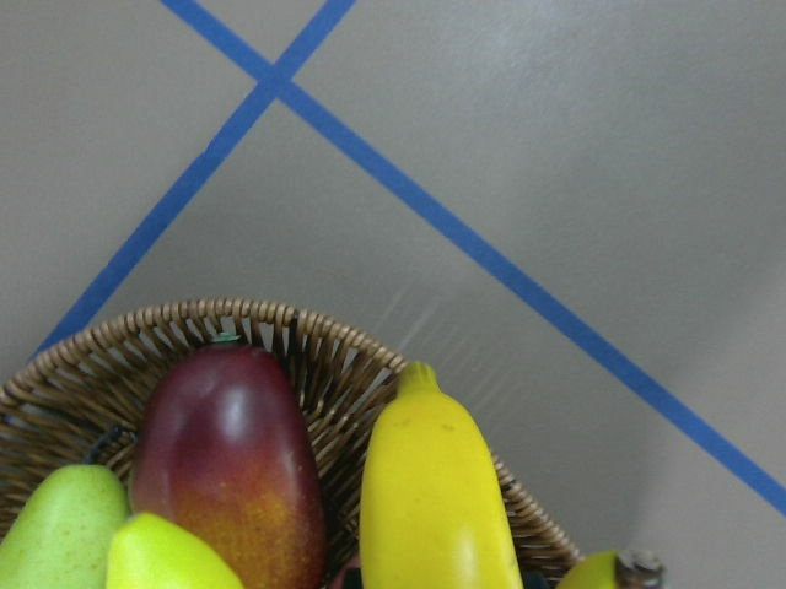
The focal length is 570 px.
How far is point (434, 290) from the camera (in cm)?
26.5
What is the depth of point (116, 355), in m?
0.23
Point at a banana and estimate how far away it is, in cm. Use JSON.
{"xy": [435, 528], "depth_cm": 12.6}
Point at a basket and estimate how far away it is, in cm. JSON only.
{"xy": [86, 387], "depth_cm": 22.6}
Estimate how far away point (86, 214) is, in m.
0.26
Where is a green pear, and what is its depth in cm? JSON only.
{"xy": [55, 545], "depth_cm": 20.1}
